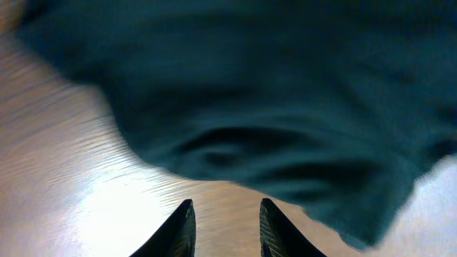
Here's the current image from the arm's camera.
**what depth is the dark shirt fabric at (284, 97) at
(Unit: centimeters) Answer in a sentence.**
The distance between the lens and the dark shirt fabric is 12.5 centimeters.

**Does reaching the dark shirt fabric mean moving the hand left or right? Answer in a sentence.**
For alignment with the dark shirt fabric, the direction of travel is right.

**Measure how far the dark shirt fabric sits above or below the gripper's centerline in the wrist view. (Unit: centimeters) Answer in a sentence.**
In the end effector frame, the vertical misalignment between the approach axis and the dark shirt fabric is 3.2 centimeters up.

